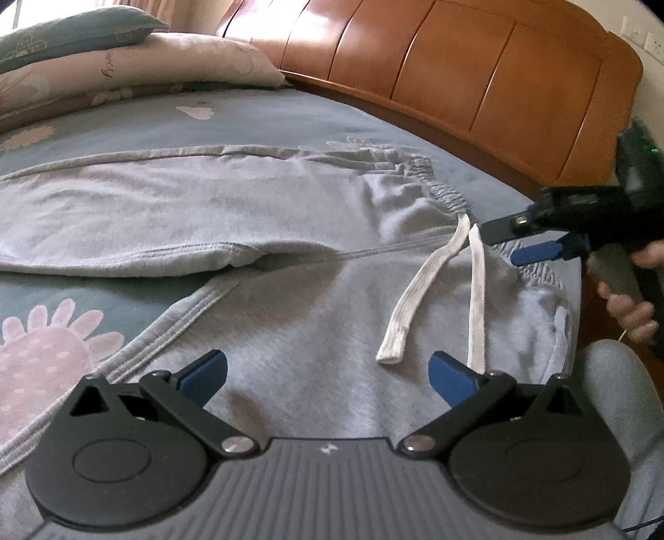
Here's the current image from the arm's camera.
1. What depth would a depth sensor at the camera report for the wooden headboard at (457, 71)? A rough figure will do. Write numbers in words.
sixty-one centimetres
2. Depth estimate for the blue sheet at (257, 121), please. A rough figure will do. Write numbers in words.
fifty-two centimetres
3. What's the camera's distance to the elastic waistband at (448, 195)? A rough figure will do. Write numbers in words.
thirty-six centimetres
